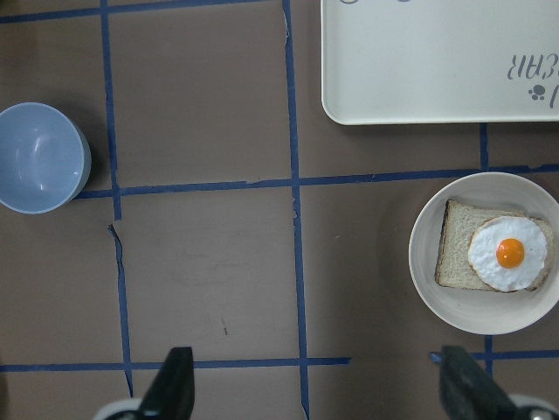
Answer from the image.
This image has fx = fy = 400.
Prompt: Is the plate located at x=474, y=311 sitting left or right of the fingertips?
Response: Right

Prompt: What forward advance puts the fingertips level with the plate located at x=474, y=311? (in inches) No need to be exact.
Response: About 14 in

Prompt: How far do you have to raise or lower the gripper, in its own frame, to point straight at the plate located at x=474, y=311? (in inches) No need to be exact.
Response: 4 in down

